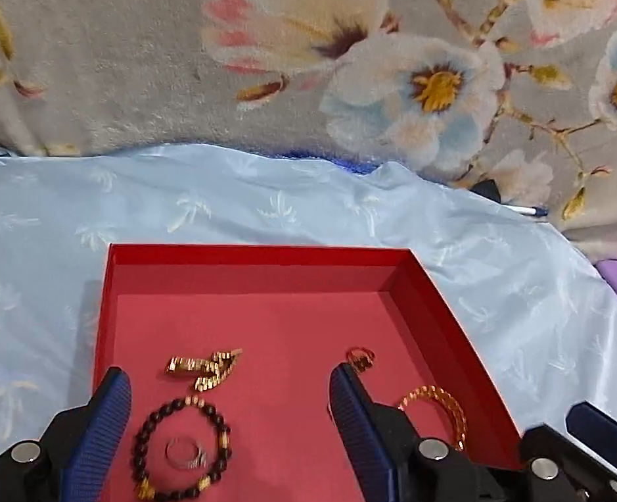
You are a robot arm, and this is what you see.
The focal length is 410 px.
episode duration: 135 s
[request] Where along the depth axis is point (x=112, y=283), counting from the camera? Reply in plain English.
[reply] Depth: 0.245 m.
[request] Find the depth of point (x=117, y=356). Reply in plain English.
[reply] 0.238 m from the camera.
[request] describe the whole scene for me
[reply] An open red box holding a few pieces of jewellery, including a dark beaded bracelet and some gold-coloured items, sits on a pale blue cloth. Behind it is a greyish fabric with large flowers. Dark gripper fingers reach in from the bottom of the view.
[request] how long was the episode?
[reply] The episode lasted 135 s.
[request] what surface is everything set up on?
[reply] a light blue patterned cloth
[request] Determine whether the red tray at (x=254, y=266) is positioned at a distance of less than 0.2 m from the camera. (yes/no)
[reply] no
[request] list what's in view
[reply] red box, jewellery, light blue cloth, floral fabric, pen, gripper fingers
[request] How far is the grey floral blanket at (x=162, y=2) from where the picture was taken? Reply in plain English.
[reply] About 0.313 m from the camera.
